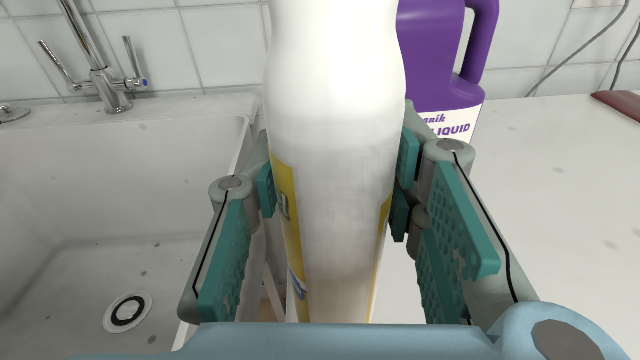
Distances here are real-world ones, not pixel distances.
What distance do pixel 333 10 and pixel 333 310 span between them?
111 mm

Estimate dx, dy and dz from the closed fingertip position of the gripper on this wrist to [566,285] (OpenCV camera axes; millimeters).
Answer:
(221, 106, 136)

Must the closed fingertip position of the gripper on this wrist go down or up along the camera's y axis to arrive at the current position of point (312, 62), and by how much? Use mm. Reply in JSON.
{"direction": "up", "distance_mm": 18}

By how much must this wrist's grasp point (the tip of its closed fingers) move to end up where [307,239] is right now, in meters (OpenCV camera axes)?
(-0.010, 0.029, -0.033)

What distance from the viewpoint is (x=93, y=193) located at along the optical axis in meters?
0.641

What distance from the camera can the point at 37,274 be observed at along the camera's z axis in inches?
25.86

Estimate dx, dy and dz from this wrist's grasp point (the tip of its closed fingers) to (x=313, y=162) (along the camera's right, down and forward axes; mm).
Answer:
(-8, 4, -54)

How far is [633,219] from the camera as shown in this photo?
323 mm

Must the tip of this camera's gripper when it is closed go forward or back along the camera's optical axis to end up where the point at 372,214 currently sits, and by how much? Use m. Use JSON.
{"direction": "back", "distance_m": 0.039}

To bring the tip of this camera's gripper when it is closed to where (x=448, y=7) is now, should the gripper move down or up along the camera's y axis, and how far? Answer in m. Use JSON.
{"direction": "up", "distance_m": 0.147}

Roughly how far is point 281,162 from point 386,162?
0.097ft

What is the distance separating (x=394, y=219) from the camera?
111mm

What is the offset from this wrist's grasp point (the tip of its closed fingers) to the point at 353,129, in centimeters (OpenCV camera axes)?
(0.2, -0.3, -5.9)

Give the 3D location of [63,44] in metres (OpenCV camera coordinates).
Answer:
(-0.502, -0.265, 0.566)

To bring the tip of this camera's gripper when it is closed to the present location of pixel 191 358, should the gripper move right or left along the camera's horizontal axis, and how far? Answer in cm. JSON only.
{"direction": "left", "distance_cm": 2.3}

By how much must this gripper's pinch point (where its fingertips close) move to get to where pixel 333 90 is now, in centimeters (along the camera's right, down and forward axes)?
(-0.3, -1.2, -6.3)

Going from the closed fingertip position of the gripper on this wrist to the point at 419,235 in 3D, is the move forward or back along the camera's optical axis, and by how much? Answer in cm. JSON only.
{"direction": "back", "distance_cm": 2.9}

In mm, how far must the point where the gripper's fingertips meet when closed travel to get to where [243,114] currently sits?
471

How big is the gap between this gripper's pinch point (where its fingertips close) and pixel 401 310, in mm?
188
